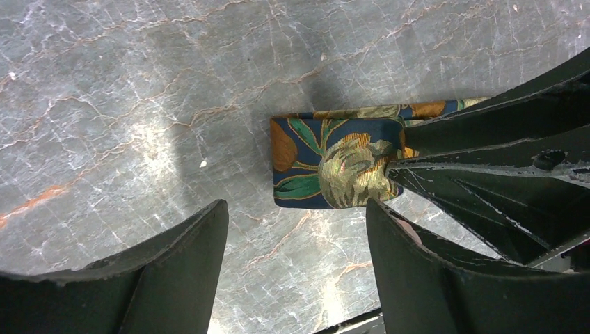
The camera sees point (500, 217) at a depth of 14.3 cm.
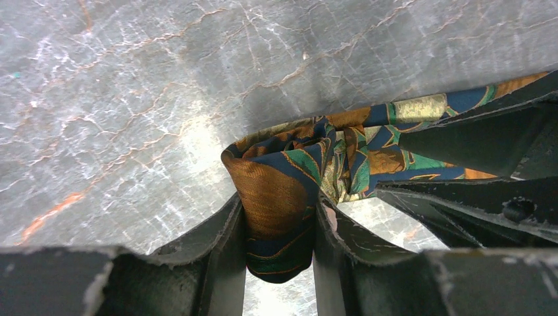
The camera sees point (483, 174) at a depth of 17.5 cm.
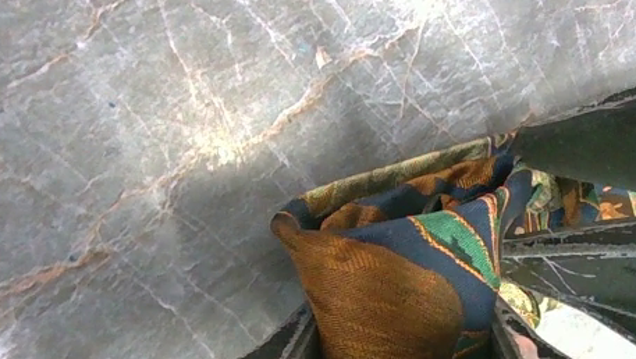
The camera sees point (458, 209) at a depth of 10.9 cm.
